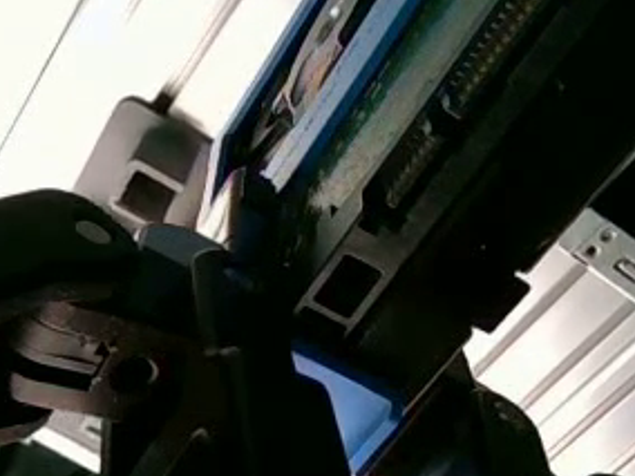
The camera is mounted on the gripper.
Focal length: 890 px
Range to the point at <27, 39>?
It's roughly 44.7 cm from the lens.
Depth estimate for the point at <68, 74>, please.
Roughly 45.5 cm from the viewpoint.
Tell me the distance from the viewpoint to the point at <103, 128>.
46.3 cm, roughly.
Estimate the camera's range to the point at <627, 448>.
Around 55.8 cm.
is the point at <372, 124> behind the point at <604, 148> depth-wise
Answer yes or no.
Yes
